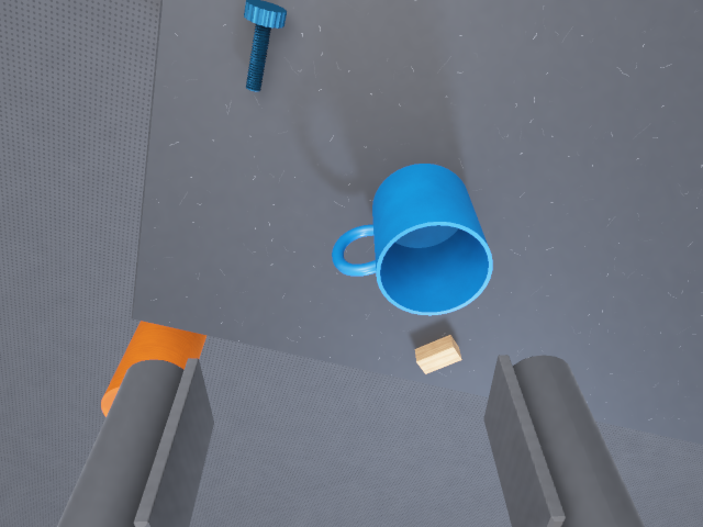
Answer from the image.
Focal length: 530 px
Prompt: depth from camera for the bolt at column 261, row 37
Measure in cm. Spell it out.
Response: Thirty-seven centimetres

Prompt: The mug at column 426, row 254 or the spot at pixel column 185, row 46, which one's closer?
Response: The spot at pixel column 185, row 46

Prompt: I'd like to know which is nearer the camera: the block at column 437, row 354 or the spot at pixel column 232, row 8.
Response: The spot at pixel column 232, row 8

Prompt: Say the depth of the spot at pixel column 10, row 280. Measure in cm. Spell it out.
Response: One hundred sixty-eight centimetres

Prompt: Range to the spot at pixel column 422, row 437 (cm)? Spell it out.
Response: Two hundred fifteen centimetres

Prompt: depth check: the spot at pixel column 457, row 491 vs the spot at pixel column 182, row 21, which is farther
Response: The spot at pixel column 457, row 491

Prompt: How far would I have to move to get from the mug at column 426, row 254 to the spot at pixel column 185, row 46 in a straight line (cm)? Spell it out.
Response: Twenty-seven centimetres

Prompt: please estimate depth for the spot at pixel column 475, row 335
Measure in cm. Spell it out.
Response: Fifty-seven centimetres

